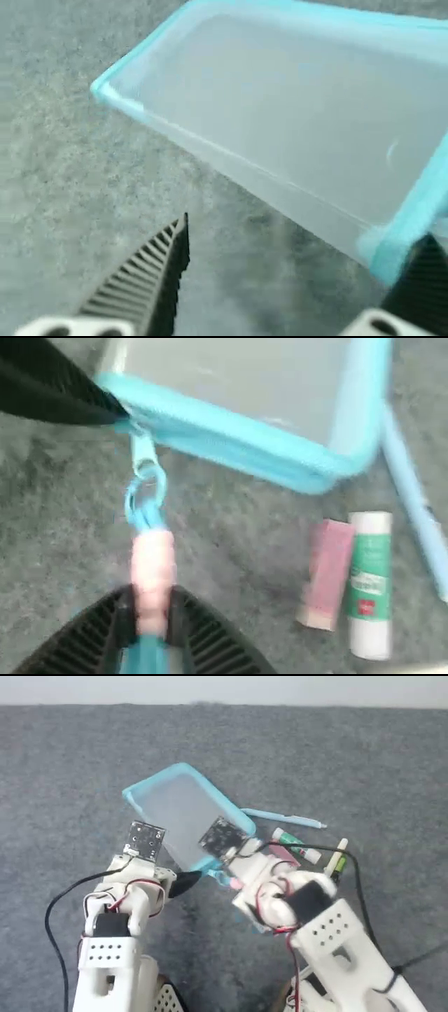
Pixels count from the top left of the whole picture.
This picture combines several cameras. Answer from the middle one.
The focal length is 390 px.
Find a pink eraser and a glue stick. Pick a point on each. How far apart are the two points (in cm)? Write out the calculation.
Pink eraser: at (325, 574), depth ≈ 21.0 cm
Glue stick: at (367, 586), depth ≈ 21.3 cm
Difference across the image ≈ 2.5 cm
Depth difference = 21.3 - 21.0 = 0.3 cm
Distance = √(difference across the image² + depth difference²) = √(2.5² + 0.3²) = 2.5 cm
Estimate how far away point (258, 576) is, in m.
0.22
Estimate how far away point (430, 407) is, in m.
0.23
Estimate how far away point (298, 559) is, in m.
0.22
